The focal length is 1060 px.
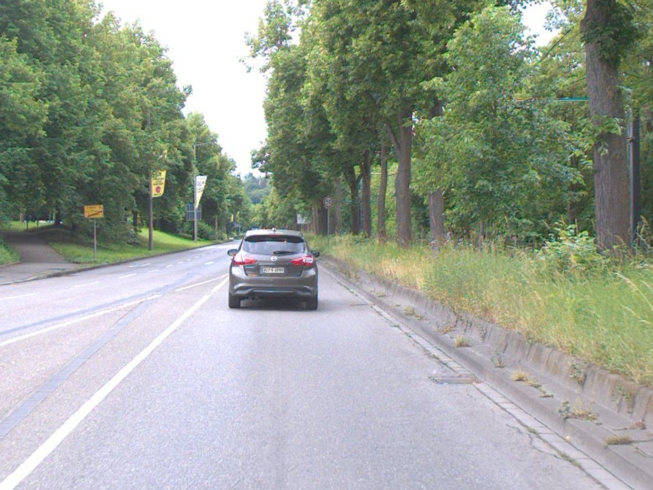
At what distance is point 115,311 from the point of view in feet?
64.8

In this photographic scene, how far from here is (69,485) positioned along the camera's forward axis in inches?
256

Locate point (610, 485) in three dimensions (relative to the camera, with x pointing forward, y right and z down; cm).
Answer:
(660, 175, 141)

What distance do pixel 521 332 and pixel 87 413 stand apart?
5306mm

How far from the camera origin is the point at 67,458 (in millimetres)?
7239

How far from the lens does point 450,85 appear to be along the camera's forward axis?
2424 cm

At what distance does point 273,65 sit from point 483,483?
3275cm

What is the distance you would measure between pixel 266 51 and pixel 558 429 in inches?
1303

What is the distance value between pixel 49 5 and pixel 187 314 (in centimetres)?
3505

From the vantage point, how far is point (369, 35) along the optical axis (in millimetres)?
28466

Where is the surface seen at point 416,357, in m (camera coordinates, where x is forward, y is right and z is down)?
(13.35, 1.13, 1.34)

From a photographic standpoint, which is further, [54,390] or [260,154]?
[260,154]

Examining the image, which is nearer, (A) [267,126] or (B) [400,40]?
(B) [400,40]

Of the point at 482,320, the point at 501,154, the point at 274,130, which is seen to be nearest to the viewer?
the point at 482,320

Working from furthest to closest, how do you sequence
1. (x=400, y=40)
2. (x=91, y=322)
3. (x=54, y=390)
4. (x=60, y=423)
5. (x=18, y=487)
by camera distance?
(x=400, y=40) > (x=91, y=322) > (x=54, y=390) > (x=60, y=423) > (x=18, y=487)

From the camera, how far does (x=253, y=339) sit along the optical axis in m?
15.0

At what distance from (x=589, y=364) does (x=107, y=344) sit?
7.04 metres

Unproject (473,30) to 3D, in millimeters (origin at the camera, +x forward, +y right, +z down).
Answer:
(23202, 3205, -4469)

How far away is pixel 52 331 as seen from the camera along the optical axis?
621 inches

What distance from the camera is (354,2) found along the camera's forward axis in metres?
28.6

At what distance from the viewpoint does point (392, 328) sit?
17.2 metres

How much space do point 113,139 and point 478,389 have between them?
57.9m

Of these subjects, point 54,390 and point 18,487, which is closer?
point 18,487
